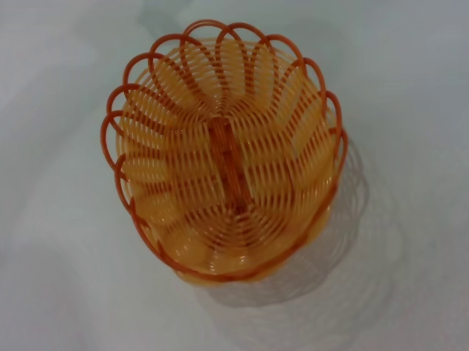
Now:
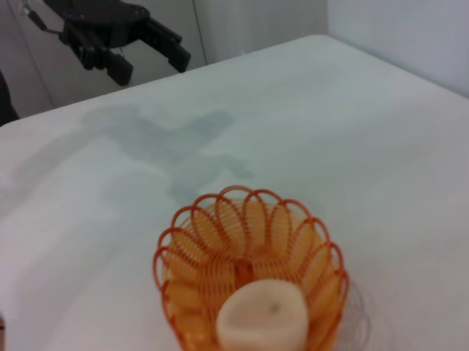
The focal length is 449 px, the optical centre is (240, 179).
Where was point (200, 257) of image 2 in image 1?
[166, 118]
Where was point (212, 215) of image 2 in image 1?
[178, 63]
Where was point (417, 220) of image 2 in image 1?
[435, 54]
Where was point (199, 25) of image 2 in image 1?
out of view
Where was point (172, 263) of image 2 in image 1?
[130, 130]
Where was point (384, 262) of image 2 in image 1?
[391, 111]
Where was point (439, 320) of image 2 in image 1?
[452, 182]
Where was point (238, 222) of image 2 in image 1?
[211, 70]
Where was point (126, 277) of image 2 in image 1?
[84, 140]
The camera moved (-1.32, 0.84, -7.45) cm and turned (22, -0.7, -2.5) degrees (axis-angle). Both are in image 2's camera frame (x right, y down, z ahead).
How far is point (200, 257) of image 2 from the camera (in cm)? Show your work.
Same point in image 1: (166, 118)
Lens distortion: small
With the camera's turn undone = (166, 118) rotated by (-22, 0.7, 2.5) degrees = (169, 290)
Parallax in y = 290 - 257 = 33 px
Pixels from centre = 290 - 179 = 111 px
Depth = (focal length × move down - pixels from centre × move ahead) / parallax = (449 × 0.84 - 111 × (-7.45)) / 33 = (377.16 - (-826.95)) / 33 = 1204.11 / 33 = 36.5 cm
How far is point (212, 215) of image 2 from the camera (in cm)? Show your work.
Same point in image 1: (178, 63)
Lens distortion: small
With the camera's turn undone = (178, 63) rotated by (-22, 0.7, 2.5) degrees = (186, 236)
Parallax in x = 186 - 212 = -26 px
Pixels from centre = 186 - 240 = -54 px
Depth = (focal length × move right - pixels from centre × move ahead) / parallax = (449 × (-1.32) - (-54) × (-7.45)) / (-26) = (-592.68 - 402.3) / (-26) = -994.98 / (-26) = 38.3 cm
